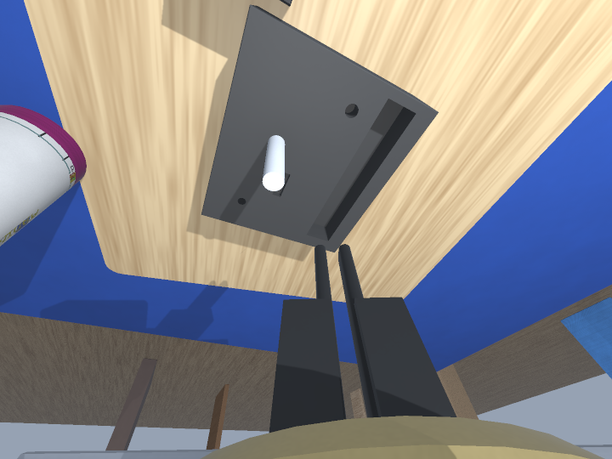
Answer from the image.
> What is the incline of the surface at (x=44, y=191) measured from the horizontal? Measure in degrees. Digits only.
90
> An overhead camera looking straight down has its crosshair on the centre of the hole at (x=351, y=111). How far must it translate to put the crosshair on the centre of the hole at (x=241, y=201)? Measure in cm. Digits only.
10.3
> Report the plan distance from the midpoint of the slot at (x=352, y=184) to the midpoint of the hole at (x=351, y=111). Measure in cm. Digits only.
5.3
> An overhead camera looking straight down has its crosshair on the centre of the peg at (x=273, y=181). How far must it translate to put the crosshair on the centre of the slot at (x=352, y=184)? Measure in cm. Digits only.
6.5
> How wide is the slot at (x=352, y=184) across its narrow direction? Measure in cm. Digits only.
2.2
